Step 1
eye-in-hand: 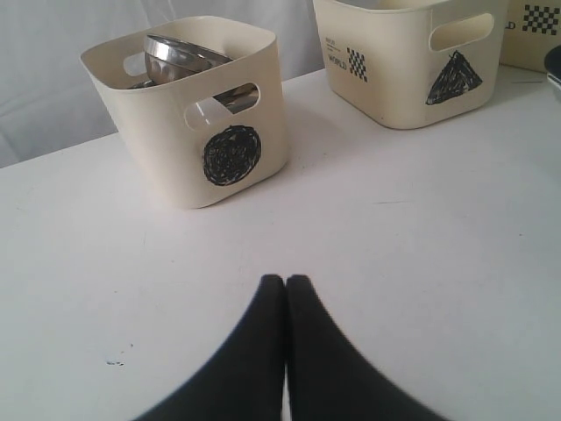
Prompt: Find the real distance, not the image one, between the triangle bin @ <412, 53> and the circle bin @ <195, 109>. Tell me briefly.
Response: Straight line: 23.4 cm.

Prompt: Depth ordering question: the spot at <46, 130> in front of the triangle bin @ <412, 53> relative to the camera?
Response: no

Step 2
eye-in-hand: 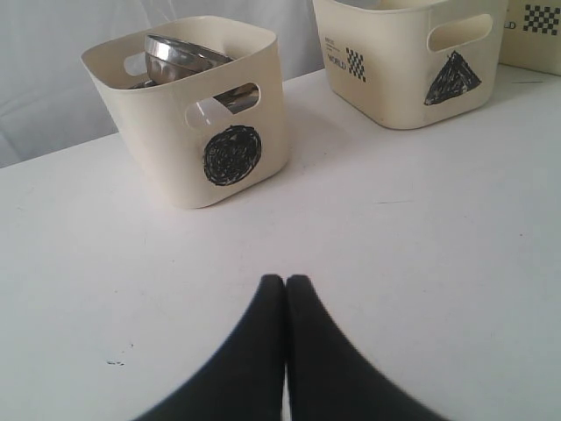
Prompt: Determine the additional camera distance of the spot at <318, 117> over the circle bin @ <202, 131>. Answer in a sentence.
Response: That's about 19.5 cm.

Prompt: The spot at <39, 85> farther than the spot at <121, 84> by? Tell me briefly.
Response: Around 12.9 cm, I think.

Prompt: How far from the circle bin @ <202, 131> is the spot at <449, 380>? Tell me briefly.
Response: 28.6 cm or so.

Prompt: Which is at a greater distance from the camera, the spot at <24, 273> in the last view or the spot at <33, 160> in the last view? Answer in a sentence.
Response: The spot at <33, 160> in the last view is further.

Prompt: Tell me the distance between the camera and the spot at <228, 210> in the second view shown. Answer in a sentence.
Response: The camera is 45.2 cm from the spot at <228, 210> in the second view shown.

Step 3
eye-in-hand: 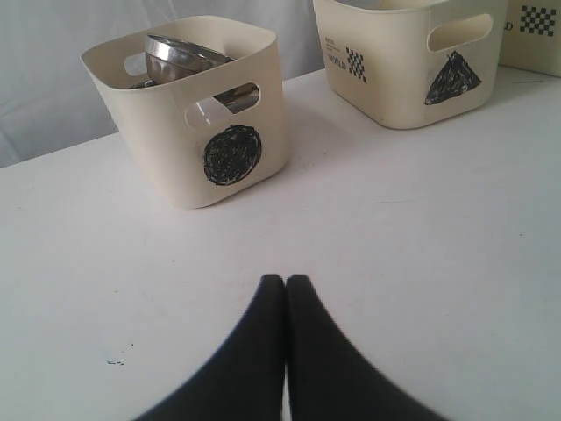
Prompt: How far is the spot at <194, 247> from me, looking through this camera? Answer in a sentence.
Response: It's roughly 41.0 cm from the lens.

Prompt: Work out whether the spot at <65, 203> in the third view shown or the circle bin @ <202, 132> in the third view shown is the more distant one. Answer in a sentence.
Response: The spot at <65, 203> in the third view shown is the farther one.

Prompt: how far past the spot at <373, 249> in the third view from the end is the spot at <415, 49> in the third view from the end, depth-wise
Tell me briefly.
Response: 8.9 cm behind.

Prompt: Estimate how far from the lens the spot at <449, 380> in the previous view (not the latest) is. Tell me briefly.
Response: Somewhere near 26.4 cm.

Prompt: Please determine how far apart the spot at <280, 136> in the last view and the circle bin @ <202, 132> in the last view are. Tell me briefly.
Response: About 10.0 cm apart.

